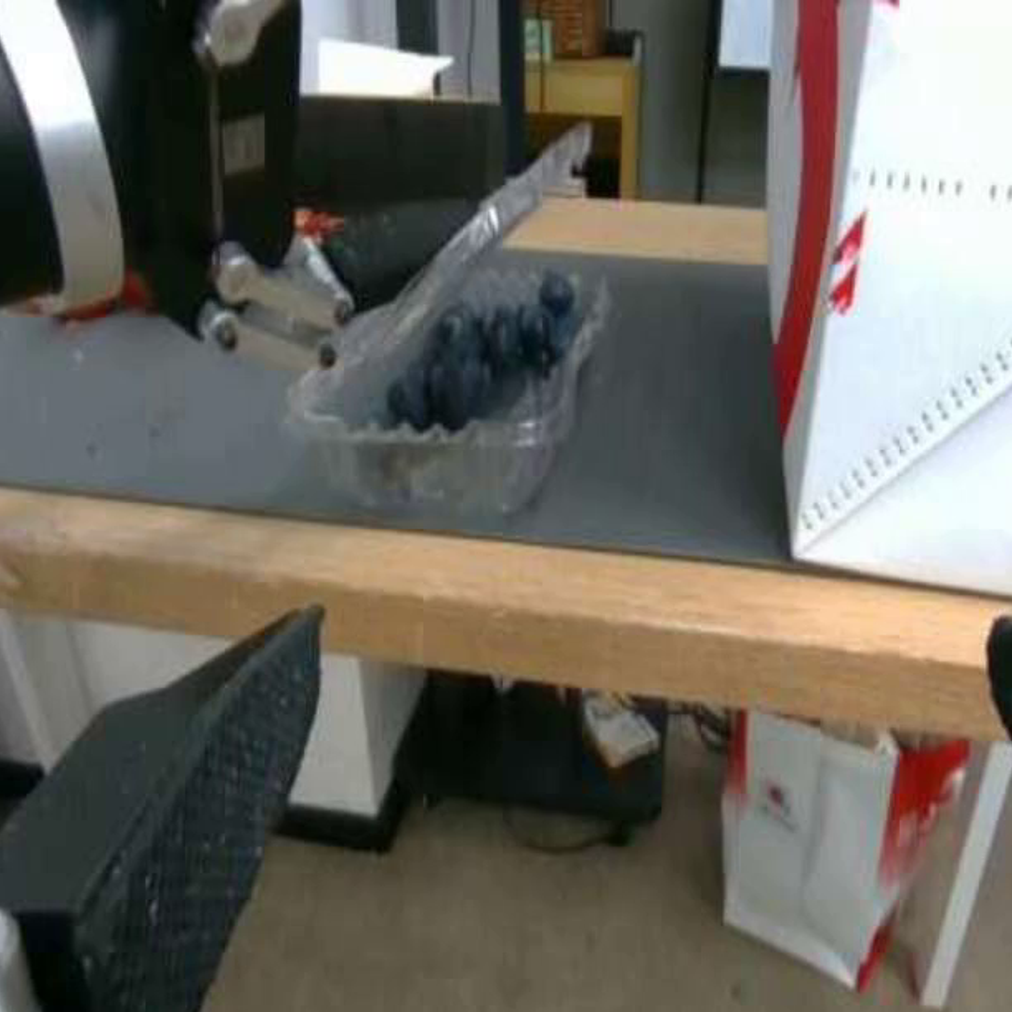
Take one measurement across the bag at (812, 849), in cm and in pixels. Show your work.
Physical size ≈ 25.7 cm
Endpoints: (722, 836), (915, 865)
Size in pixels = sqrt((915 - 722)^2 + (865 - 836)^2) = 195 px
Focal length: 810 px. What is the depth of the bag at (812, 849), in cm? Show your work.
Distance from the camera = focal length * physical size / size in pixels = 810 * 25.7 / 195 = 106.8 cm
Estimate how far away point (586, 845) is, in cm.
130.8
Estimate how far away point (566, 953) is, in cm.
116.8
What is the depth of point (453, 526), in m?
0.31
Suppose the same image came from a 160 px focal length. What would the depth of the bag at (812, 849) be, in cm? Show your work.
Distance from the camera = focal length * physical size / size in pixels = 160 * 25.7 / 195 = 21.1 cm
